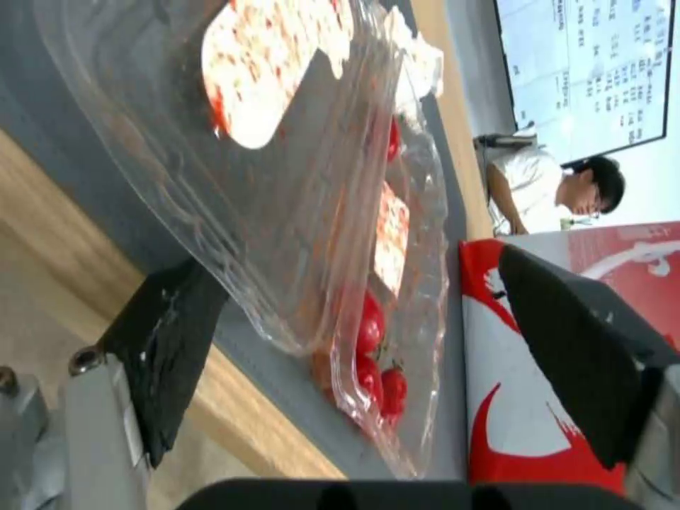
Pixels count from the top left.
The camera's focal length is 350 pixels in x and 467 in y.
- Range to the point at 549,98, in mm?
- about 2800 millimeters
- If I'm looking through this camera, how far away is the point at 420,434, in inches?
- about 7.2 inches
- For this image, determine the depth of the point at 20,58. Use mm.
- about 78 millimeters
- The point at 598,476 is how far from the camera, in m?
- about 0.289 meters
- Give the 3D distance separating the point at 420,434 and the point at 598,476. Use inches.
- about 8.6 inches
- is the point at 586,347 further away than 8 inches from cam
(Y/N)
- N
